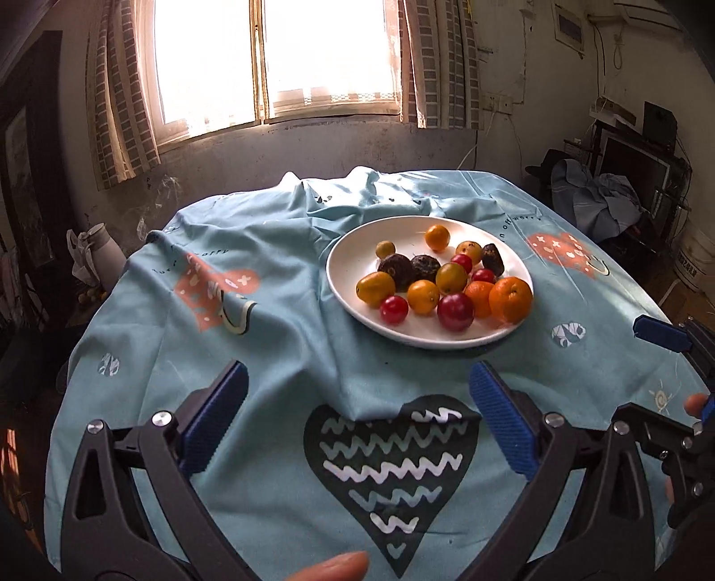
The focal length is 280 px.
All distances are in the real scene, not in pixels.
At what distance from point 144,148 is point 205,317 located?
0.969m

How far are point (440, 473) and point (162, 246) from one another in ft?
1.739

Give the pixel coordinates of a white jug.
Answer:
(101, 250)

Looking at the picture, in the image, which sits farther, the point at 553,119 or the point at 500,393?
the point at 553,119

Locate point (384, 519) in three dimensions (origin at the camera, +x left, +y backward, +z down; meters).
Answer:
(-0.019, -0.143, 0.171)

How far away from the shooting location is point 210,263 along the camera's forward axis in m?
0.350

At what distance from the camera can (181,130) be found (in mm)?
819

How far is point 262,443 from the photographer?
0.609ft

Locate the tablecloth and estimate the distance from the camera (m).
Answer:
[277, 286], 0.331 m

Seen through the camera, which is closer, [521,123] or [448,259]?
[448,259]

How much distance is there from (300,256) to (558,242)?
44.0 cm

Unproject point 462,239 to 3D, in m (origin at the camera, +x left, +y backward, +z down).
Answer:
(-0.161, -0.398, -0.068)

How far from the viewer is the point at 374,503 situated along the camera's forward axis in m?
0.154

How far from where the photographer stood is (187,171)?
0.919m

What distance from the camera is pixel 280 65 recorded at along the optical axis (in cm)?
76.5

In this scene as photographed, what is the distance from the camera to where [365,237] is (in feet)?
1.283

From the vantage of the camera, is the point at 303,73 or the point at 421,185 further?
the point at 303,73

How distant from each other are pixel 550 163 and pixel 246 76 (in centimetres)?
131.2

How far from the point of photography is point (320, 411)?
8.33 inches

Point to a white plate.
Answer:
(349, 250)
